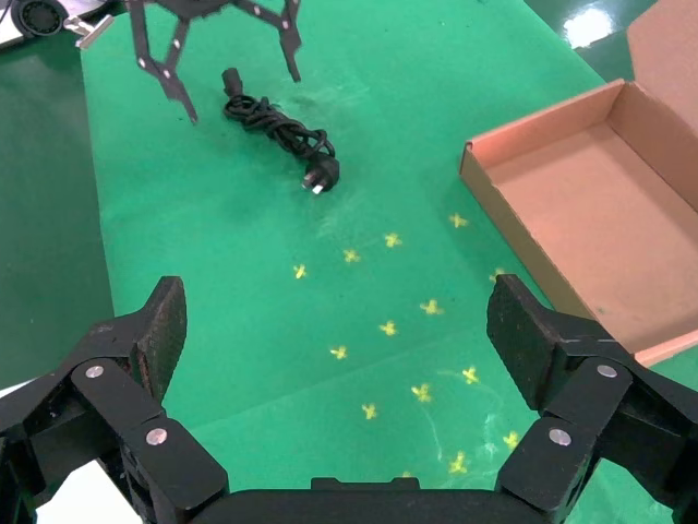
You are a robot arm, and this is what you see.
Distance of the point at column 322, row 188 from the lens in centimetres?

about 48 cm

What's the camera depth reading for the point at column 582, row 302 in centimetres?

about 40 cm

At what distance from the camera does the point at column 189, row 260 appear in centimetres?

about 45 cm

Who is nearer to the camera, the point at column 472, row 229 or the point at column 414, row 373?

the point at column 414, row 373

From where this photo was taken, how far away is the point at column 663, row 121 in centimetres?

about 46 cm

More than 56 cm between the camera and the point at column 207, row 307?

no

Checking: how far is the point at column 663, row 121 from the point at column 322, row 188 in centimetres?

about 32 cm

